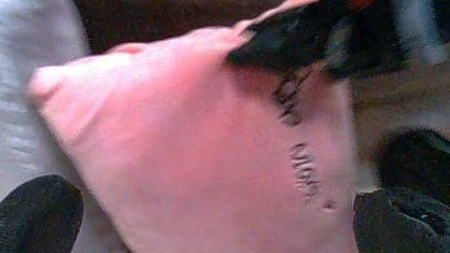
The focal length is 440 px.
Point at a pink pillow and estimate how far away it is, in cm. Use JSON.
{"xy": [230, 197], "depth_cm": 40.7}
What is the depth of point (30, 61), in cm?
40.4
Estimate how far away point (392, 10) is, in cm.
25.4
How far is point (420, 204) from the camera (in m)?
0.08
